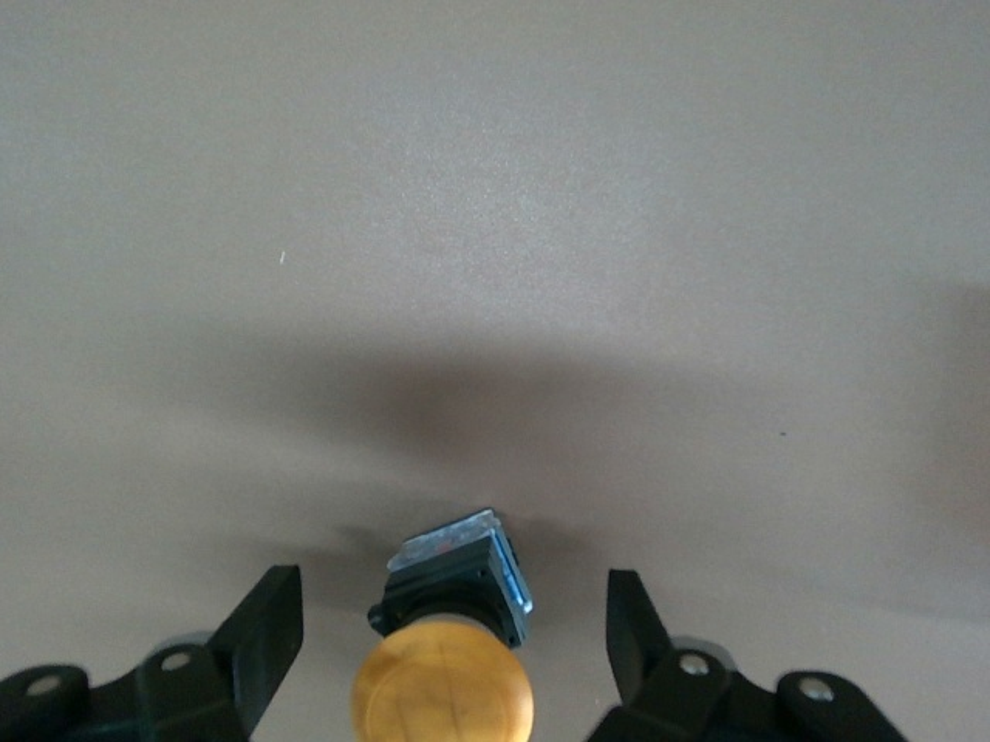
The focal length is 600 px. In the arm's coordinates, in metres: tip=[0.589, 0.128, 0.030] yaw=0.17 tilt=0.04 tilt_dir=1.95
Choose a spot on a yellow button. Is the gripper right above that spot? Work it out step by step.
Yellow button: pixel (444, 680)
Spot straight below the gripper: (459, 591)
Error right in the picture: about 0.001 m
Error up in the picture: about 0.003 m
Picture right, in the arm's axes = (cos(yaw), sin(yaw)) = (cos(0.17), sin(0.17)) = (0.986, 0.169)
Picture up, in the arm's axes = (-sin(yaw), cos(yaw)) = (-0.169, 0.986)
Move = error right * picture right + error up * picture up = 0.001 * (0.986, 0.169) + 0.003 * (-0.169, 0.986) = (0.000, 0.003) m
New position = tip + move = (0.589, 0.128) + (0.000, 0.003) = (0.589, 0.131) m
Length of the move = sqrt(0.000^2 + 0.003^2) = 0.003 m
Lined up (within 0.02 m)? 0.003 < 0.02, so yes
